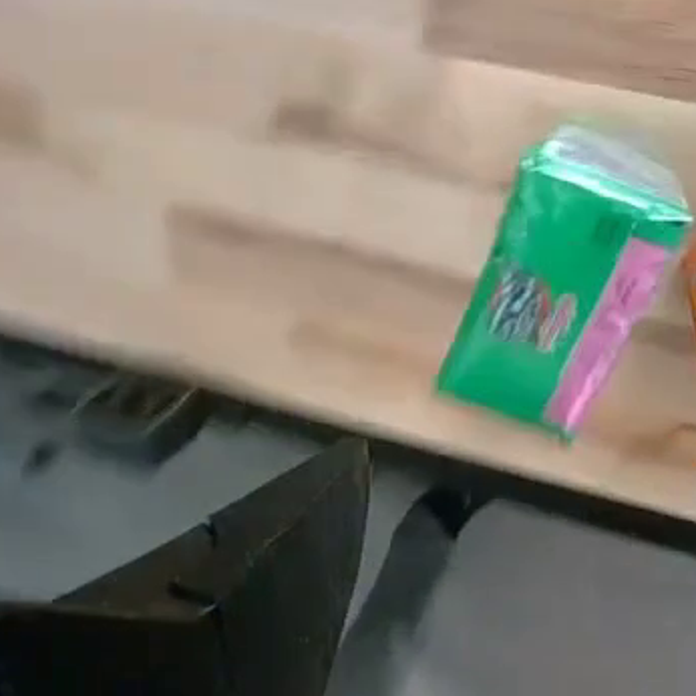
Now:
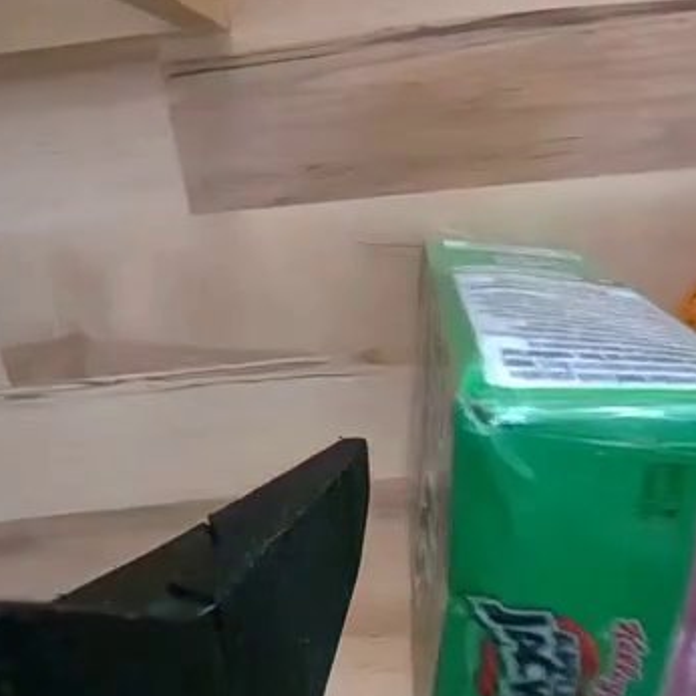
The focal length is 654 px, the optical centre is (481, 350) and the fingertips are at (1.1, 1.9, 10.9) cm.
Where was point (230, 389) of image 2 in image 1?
[405, 180]
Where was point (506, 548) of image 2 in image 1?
[519, 233]
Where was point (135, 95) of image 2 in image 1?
out of view
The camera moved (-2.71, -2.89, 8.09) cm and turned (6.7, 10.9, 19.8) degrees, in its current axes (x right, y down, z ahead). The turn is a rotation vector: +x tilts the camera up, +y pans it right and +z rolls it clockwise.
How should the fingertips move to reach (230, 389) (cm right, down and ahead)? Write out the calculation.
Match in image 1: (405, 180)
Lens distortion: small
With the camera's turn undone = (405, 180) rotated by (-6.7, -10.9, -19.8) degrees = (237, 310)
Disparity in y = 310 - 389 = -79 px
Pixels from centre = 310 - 350 = -40 px
Depth = (focal length × move down - pixels from centre × move ahead) / disparity = (654 × (-2.89) - (-40) × 8.09) / (-79) = (-1890.06 - (-323.6)) / (-79) = -1566.46 / (-79) = 19.8 cm
Right of the camera = (x - centre x) × depth / focal length = (230 - 481) × 19.8 / 654 = -7.6 cm
Down from the camera = (y - centre y) × depth / focal length = (389 - 350) × 19.8 / 654 = 1.2 cm
Offset = (right, down, depth) - fingertips = (-7.6, 1.2, 19.8) - (1.1, 1.9, 10.9) = (-8.7, -0.7, 8.9) cm
Is that point where the fingertips would close? no
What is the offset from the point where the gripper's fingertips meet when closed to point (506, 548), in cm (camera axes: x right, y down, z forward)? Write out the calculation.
Match in image 1: (519, 233)
Lens distortion: small
With the camera's turn undone = (519, 233) rotated by (-6.7, -10.9, -19.8) degrees = (368, 324)
Disparity in y = 324 - 548 = -224 px
Pixels from centre = 324 - 350 = -26 px
Depth = (focal length × move down - pixels from centre × move ahead) / disparity = (654 × (-2.89) - (-26) × 8.09) / (-224) = (-1890.06 - (-210.34)) / (-224) = -1679.72 / (-224) = 7.5 cm
Right of the camera = (x - centre x) × depth / focal length = (506 - 481) × 7.5 / 654 = 0.3 cm
Down from the camera = (y - centre y) × depth / focal length = (548 - 350) × 7.5 / 654 = 2.3 cm
Offset = (right, down, depth) - fingertips = (0.3, 2.3, 7.5) - (1.1, 1.9, 10.9) = (-0.8, 0.4, -3.4) cm
Is that point where the fingertips would close? maybe
